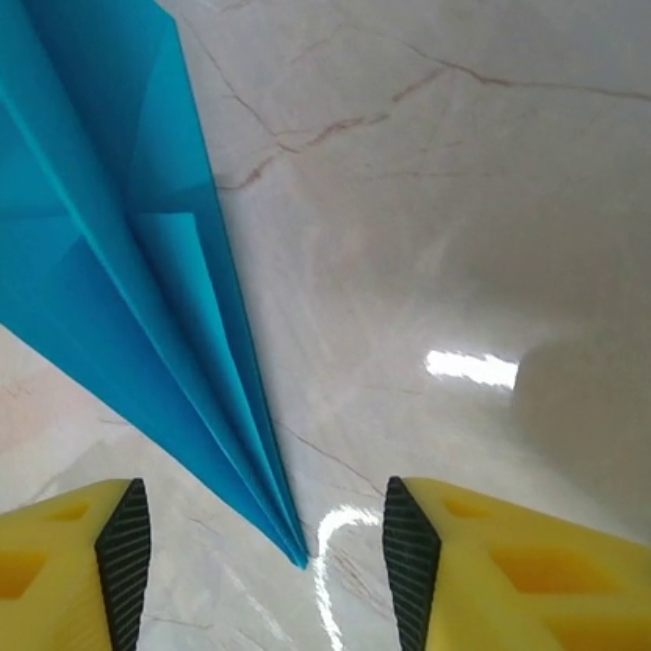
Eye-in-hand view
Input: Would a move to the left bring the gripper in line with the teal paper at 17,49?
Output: yes
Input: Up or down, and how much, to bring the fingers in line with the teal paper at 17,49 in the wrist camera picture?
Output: up 6 cm
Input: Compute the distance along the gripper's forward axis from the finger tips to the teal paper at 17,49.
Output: 9 cm
